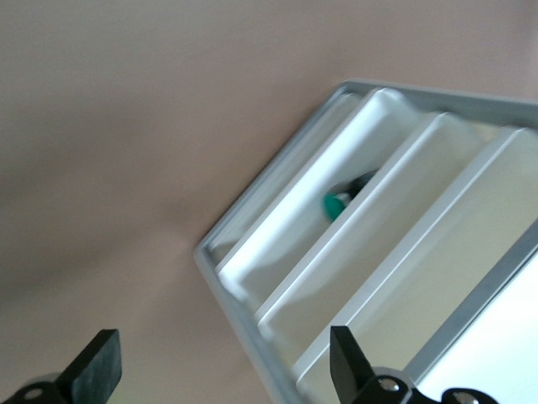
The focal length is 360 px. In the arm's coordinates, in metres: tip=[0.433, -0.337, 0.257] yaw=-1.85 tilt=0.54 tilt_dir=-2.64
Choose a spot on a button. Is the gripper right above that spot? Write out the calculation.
Button: at (337, 203)
Where the gripper would land: (143, 159)
Offset right in the image ≈ 0.180 m
Offset up in the image ≈ -0.045 m
Image right, in the arm's axes = (cos(yaw), sin(yaw)) = (cos(-1.85), sin(-1.85)) = (-0.276, -0.961)
Image up, in the arm's axes = (-sin(yaw), cos(yaw)) = (0.961, -0.276)
Move = offset right × image right + offset up × image up = 0.180 × (-0.276, -0.961) + (-0.045) × (0.961, -0.276) = (-0.093, -0.161) m
Target = tip + move = (0.433, -0.337) + (-0.093, -0.161) = (0.340, -0.498) m
Length of the move = √((-0.093)² + (-0.161)²) = 0.186 m
Lined up (within 0.02 m)? 0.186 ≥ 0.02, so no
